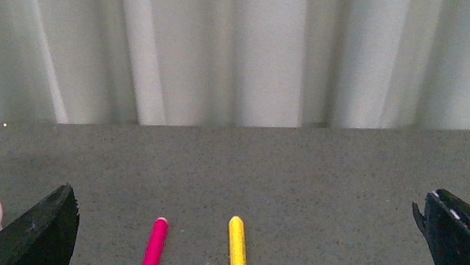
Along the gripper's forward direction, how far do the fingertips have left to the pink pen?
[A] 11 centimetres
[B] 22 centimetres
[B] 22 centimetres
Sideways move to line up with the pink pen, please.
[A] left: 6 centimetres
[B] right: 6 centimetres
[A] left: 6 centimetres
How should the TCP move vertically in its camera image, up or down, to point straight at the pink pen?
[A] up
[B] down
[B] down
